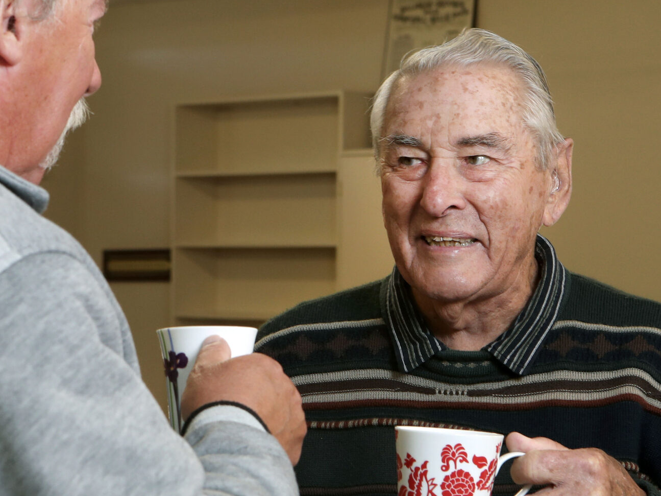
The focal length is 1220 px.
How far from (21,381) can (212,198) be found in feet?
23.1

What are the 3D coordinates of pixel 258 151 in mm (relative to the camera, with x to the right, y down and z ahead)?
(-448, -592, 7539)

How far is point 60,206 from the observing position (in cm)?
844

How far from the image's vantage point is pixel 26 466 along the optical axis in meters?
0.73

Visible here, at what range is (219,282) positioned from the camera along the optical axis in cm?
777

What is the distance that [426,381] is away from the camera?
1.51 meters

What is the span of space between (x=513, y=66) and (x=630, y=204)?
15.3 ft

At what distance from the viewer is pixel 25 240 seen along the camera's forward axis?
2.61 ft

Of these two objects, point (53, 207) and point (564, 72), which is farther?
point (53, 207)

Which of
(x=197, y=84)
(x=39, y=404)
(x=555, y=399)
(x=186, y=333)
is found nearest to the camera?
(x=39, y=404)

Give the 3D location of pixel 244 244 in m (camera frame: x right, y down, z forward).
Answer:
(-0.52, -0.02, 7.37)

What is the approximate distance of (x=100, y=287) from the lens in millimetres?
839

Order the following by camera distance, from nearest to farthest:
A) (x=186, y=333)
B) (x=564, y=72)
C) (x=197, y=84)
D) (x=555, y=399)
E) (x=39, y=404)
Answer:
(x=39, y=404)
(x=186, y=333)
(x=555, y=399)
(x=564, y=72)
(x=197, y=84)

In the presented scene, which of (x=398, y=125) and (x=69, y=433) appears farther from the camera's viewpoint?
(x=398, y=125)

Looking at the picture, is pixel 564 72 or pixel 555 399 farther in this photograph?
pixel 564 72

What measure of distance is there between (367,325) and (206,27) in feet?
21.0

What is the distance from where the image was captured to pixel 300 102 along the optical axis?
285 inches

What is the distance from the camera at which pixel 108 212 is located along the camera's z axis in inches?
330

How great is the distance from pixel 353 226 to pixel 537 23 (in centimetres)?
140

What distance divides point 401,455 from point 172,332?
283mm

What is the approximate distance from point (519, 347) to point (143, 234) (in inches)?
269

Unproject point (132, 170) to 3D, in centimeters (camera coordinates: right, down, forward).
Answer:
(-134, -52, 825)

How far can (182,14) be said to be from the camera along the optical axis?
790 cm
